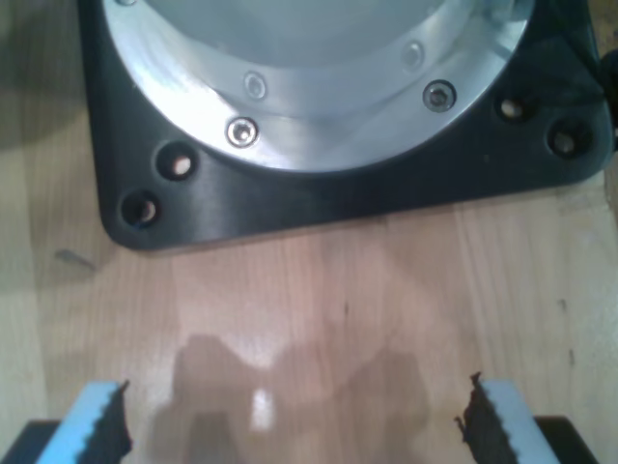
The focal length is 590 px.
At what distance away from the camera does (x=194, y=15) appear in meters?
0.093

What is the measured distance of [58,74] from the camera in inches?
7.26

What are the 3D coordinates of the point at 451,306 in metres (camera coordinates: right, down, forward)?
(0.040, 0.020, 0.166)

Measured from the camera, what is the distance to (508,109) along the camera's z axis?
0.151 meters

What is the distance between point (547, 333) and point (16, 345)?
154 millimetres

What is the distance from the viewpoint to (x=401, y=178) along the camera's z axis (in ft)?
0.502

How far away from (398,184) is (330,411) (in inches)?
2.62

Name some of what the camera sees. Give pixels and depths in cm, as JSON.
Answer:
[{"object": "wooden table", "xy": [319, 290], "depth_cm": 17.0}, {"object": "black base plate", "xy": [319, 208], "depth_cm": 16.7}]

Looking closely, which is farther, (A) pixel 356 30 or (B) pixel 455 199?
(B) pixel 455 199

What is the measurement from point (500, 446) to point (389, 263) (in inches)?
2.72

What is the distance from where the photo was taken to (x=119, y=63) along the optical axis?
0.177 meters

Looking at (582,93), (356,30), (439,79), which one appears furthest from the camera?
(582,93)

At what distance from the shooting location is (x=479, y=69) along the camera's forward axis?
143mm

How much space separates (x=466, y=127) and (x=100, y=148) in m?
0.106

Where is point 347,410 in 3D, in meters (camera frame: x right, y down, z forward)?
(0.010, 0.049, 0.166)

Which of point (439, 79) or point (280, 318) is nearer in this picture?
point (439, 79)

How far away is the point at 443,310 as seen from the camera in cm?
16.6

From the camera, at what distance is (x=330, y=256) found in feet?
0.560
